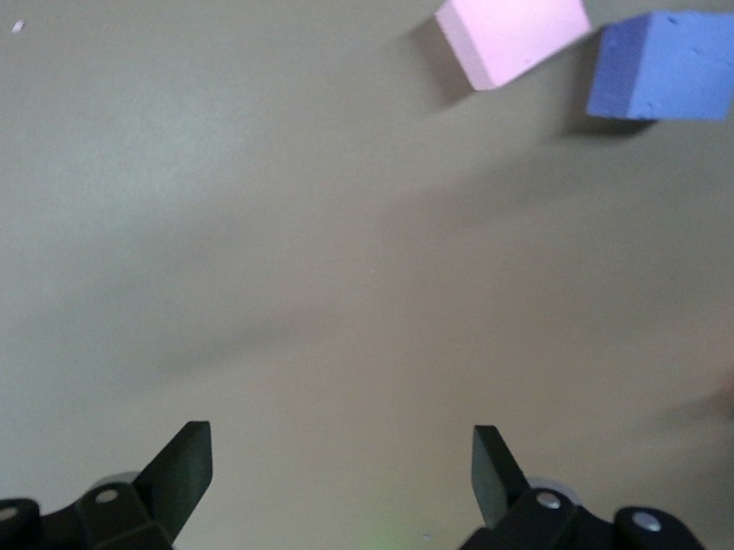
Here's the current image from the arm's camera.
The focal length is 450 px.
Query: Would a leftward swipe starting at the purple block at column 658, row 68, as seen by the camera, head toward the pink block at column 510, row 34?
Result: yes
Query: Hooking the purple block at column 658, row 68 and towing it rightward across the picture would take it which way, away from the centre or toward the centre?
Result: away from the centre
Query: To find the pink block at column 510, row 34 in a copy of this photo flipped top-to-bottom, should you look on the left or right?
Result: right
